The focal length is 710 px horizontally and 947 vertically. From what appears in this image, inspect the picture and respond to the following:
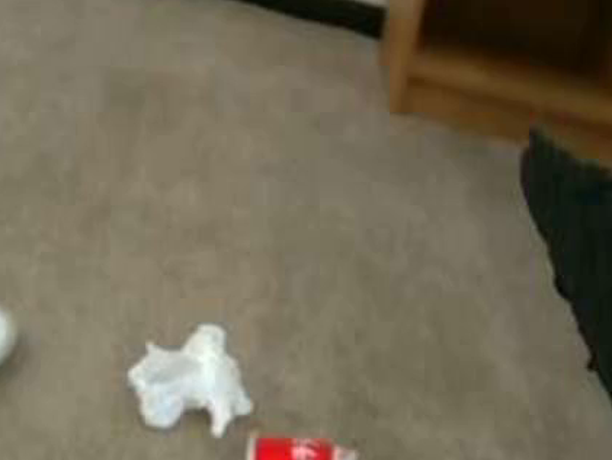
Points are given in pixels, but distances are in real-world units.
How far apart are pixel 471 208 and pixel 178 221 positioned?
0.437 meters

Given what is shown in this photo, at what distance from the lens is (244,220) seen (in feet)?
3.009

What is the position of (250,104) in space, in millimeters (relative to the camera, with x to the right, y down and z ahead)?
(-94, -157, 1173)

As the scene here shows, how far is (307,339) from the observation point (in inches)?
30.66

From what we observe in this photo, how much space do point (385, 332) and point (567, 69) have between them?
2.468 feet

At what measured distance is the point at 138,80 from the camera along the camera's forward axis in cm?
114.3

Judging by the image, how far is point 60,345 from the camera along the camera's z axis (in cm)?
67.8

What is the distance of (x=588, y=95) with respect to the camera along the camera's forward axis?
4.269ft

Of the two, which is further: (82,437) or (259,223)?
(259,223)

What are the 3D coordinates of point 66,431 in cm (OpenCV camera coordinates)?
(-21.0, 13.3, 60.7)

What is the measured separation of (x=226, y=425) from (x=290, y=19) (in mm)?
978

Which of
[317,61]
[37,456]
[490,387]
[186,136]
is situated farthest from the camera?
[317,61]

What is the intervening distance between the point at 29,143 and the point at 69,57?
0.846 feet

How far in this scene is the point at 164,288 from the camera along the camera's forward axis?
0.782 m

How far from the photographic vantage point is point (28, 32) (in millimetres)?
1179

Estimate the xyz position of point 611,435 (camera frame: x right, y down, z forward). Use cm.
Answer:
(30.1, 15.4, 79.3)

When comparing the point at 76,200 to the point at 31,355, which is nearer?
the point at 31,355

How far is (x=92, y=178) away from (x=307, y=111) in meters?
0.419

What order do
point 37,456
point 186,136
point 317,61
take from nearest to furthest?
point 37,456 < point 186,136 < point 317,61

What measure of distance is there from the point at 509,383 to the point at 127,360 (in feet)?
1.336

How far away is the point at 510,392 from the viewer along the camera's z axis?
2.633ft

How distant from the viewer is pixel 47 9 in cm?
127.2

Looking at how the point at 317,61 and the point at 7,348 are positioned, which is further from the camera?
the point at 317,61
